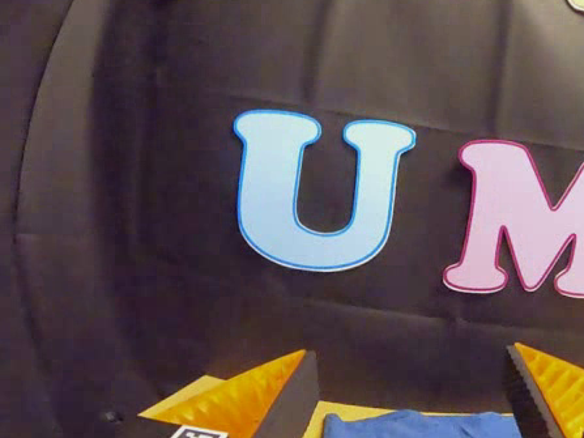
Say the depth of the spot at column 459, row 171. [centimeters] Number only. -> 65.1
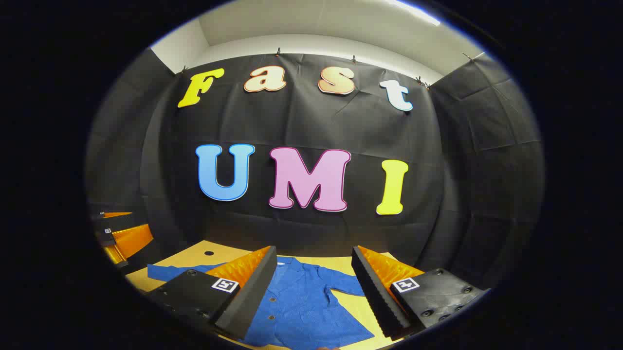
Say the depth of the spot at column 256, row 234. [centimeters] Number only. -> 69.4
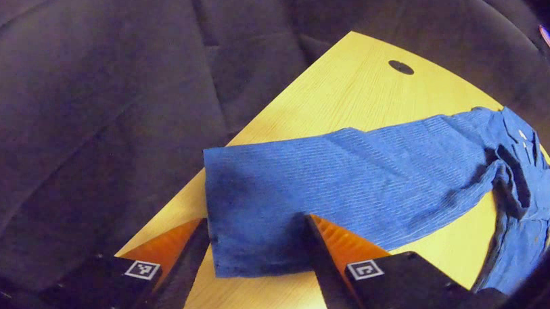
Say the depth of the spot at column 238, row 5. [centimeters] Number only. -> 35.1
